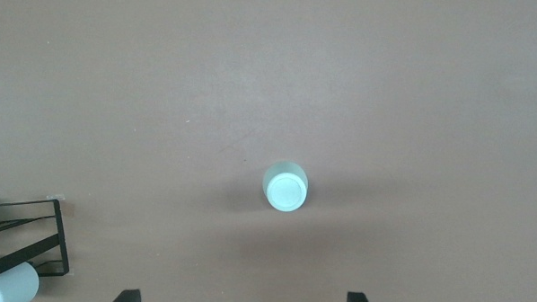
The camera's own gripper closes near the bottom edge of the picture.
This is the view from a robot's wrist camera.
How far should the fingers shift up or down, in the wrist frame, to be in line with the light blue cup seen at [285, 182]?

up 10 millimetres

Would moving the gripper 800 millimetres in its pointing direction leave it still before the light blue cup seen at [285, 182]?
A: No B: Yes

A

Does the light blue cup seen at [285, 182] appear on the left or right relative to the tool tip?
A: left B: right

B

